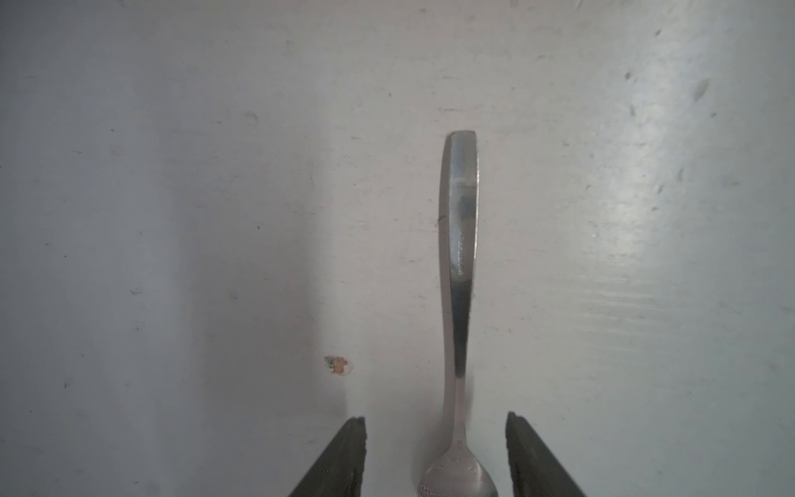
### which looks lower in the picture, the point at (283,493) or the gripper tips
the point at (283,493)

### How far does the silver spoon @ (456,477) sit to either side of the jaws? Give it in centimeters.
right 1.5

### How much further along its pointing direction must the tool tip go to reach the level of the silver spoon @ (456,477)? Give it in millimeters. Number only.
11

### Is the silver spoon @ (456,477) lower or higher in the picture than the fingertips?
lower

